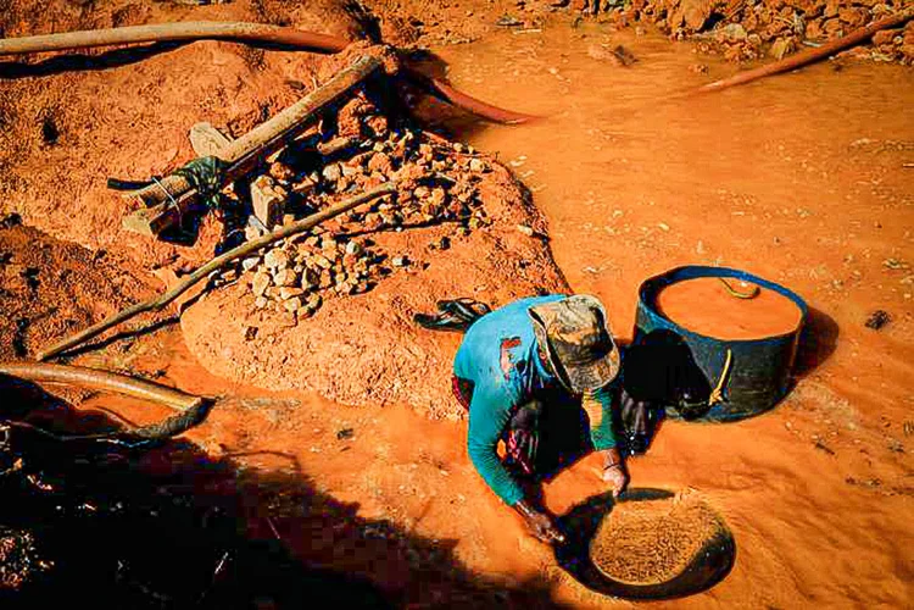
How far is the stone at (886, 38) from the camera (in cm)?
777.3
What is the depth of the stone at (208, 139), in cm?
459.0
